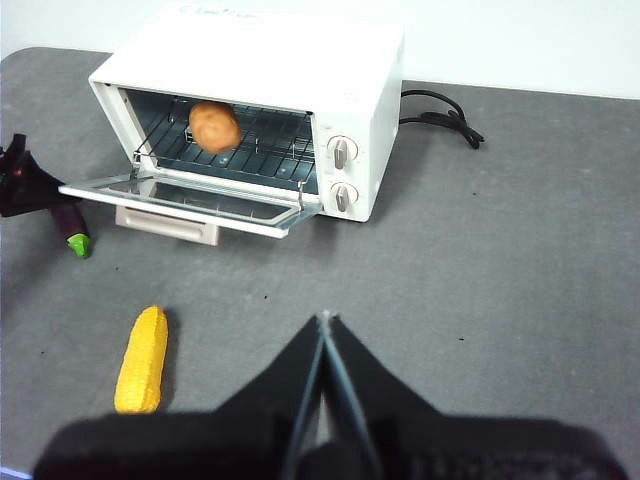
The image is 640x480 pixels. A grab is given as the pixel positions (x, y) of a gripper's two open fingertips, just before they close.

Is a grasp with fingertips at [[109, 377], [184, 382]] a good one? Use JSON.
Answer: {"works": true}

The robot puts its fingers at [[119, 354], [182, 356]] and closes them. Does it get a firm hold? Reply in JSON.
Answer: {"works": true}

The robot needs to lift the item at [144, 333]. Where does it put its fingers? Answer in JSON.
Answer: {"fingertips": [[113, 390], [179, 352]]}

